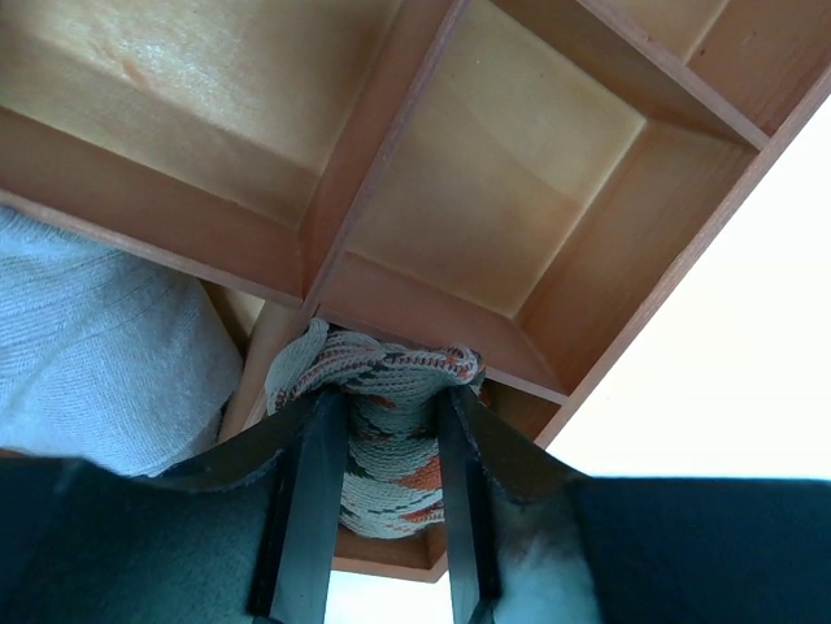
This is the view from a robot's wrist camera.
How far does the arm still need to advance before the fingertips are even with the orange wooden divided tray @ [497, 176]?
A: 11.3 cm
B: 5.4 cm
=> B: 5.4 cm
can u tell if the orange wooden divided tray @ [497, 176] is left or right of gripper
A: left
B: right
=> B: right
